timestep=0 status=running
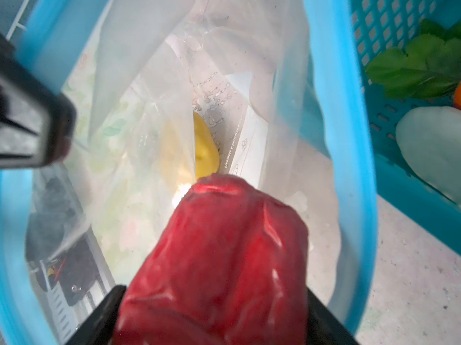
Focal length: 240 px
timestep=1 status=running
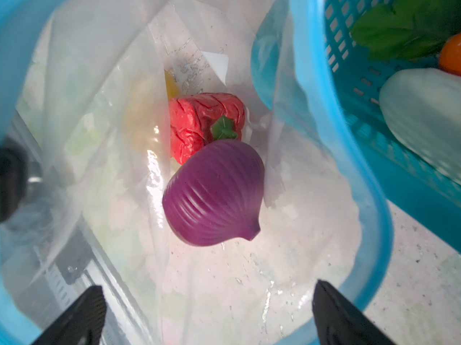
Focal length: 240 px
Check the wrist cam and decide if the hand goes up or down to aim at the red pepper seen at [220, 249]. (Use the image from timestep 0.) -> up
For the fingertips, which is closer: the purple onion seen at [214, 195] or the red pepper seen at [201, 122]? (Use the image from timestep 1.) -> the purple onion
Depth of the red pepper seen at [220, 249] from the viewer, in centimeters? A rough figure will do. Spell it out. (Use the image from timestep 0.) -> seven centimetres
